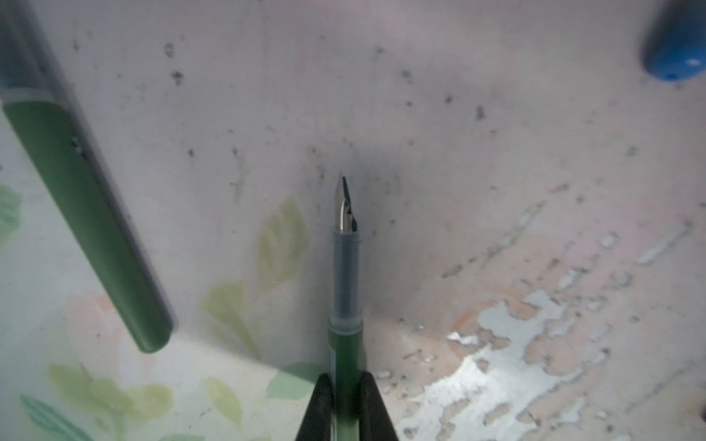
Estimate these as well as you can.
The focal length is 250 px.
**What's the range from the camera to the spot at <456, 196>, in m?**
0.08 metres

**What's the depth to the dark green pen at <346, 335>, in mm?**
81 millimetres

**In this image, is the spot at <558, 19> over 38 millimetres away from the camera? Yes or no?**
yes

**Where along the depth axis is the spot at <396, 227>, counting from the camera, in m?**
0.08 metres

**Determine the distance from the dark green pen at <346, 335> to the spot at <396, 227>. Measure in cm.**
4 centimetres

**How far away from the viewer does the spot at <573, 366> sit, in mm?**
90 millimetres

